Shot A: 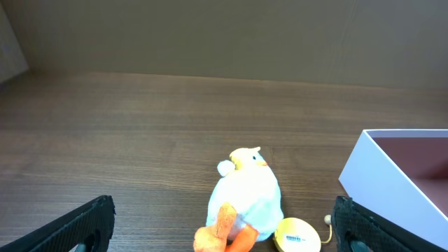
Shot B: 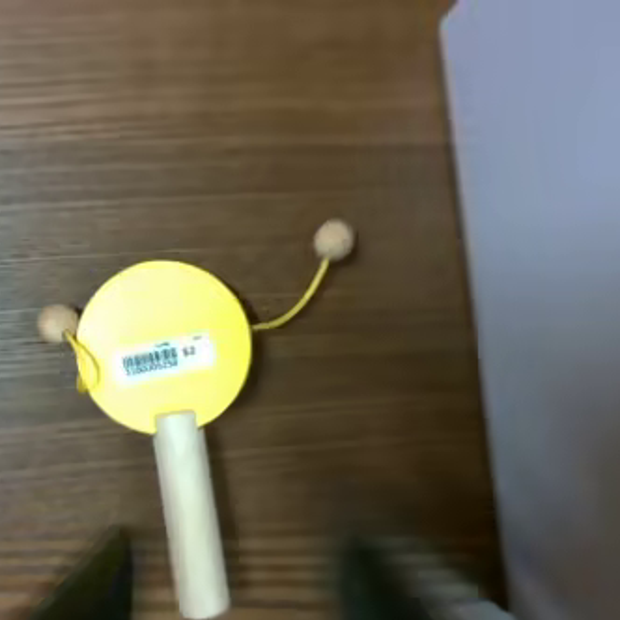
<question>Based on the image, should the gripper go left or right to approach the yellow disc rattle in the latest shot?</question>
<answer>Left</answer>
